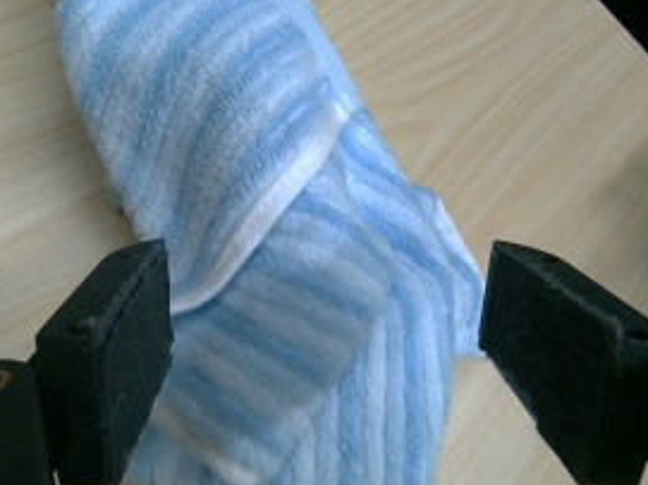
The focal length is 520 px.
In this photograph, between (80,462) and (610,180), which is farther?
(610,180)

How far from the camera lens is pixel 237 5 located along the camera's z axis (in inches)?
5.92

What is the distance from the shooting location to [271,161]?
0.135m

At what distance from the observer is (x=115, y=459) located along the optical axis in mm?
72

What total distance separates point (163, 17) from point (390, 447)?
0.453ft

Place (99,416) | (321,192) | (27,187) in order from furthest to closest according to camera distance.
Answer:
(27,187) > (321,192) > (99,416)

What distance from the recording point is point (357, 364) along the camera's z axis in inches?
5.54

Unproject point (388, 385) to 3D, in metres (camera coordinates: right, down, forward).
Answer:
(0.017, 0.040, 0.145)

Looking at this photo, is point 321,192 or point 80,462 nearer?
point 80,462

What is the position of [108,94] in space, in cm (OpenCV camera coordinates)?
(-6.3, -4.4, 14.8)

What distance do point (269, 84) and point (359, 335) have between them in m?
0.071

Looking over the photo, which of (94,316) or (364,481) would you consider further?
(364,481)

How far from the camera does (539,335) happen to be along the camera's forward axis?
89 millimetres

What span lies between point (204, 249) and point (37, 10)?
13.2 cm

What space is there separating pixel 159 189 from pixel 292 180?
4.5 centimetres

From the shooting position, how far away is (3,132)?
171 millimetres

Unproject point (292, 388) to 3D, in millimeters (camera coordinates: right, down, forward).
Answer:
(-8, 35, 125)

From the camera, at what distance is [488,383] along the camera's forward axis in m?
0.220

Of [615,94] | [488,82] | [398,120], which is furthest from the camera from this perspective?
[615,94]

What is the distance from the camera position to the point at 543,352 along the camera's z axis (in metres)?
0.087

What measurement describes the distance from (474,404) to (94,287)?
176mm

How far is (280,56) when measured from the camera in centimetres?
14.6

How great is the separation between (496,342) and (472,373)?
0.124m
